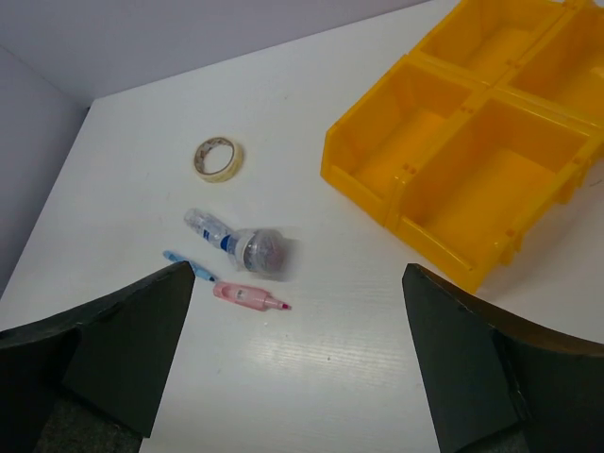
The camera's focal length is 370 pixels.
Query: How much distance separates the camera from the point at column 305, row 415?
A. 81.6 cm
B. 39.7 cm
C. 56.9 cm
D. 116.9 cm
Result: B. 39.7 cm
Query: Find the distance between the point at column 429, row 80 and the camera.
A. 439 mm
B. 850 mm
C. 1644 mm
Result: A. 439 mm
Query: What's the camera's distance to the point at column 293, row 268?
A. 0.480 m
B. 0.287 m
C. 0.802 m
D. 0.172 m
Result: A. 0.480 m
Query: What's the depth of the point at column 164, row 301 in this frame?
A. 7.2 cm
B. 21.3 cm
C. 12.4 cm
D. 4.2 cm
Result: C. 12.4 cm
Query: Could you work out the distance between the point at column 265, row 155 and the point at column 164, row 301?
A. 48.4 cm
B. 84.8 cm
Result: A. 48.4 cm
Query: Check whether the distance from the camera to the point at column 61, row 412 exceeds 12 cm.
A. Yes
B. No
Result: B. No
